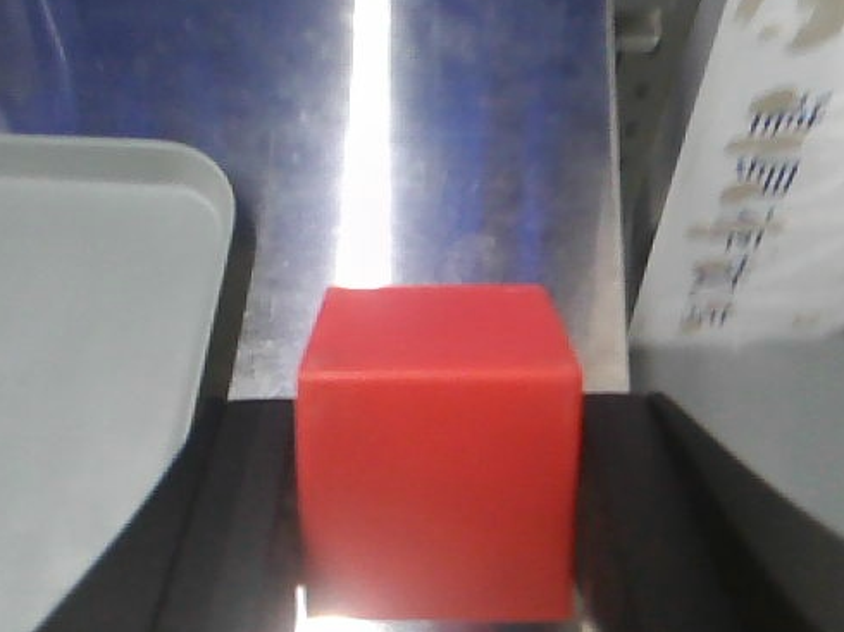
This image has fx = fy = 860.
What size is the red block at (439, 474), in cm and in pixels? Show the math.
True size ≈ 4.3 cm
Opposite edges: (439, 286), (439, 617)
Size in pixels = 617 - 286 = 331 px
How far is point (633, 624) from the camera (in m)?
0.078
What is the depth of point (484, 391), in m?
0.098
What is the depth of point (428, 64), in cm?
33.6
